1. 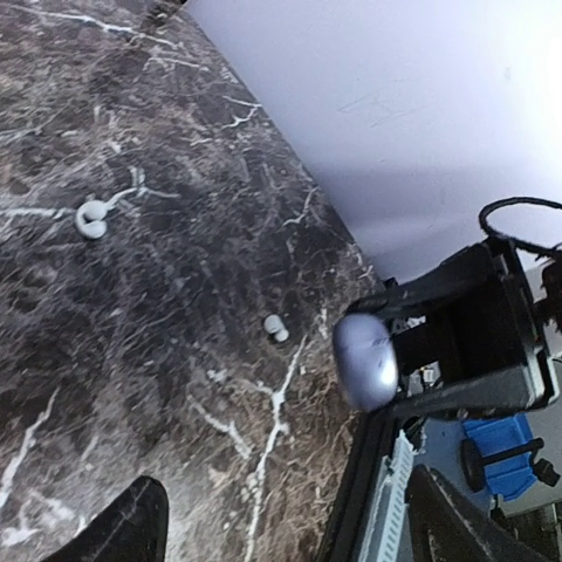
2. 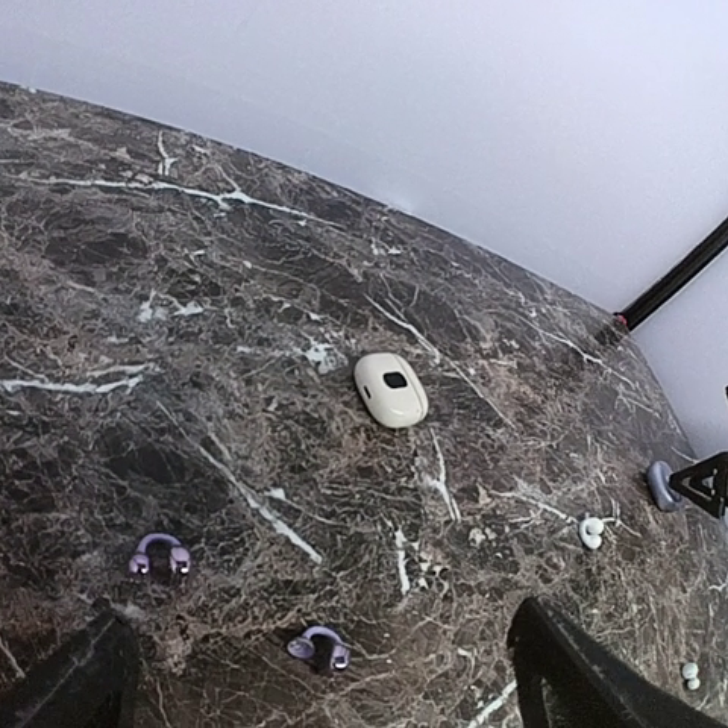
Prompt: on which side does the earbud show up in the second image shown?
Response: Left.

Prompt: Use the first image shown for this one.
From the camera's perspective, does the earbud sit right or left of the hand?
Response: Left.

